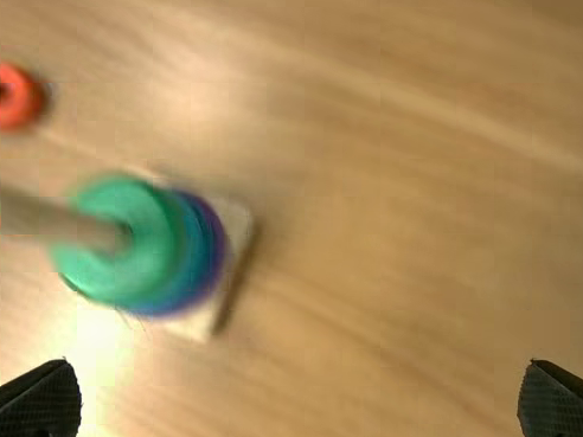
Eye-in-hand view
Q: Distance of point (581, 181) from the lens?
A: Roughly 30.3 cm from the viewpoint.
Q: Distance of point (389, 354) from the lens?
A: Roughly 29.2 cm from the viewpoint.
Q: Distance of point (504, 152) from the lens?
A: Roughly 30.8 cm from the viewpoint.
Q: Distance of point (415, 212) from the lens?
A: Roughly 30.4 cm from the viewpoint.
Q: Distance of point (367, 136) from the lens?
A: Roughly 31.2 cm from the viewpoint.
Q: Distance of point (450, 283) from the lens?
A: Roughly 29.7 cm from the viewpoint.
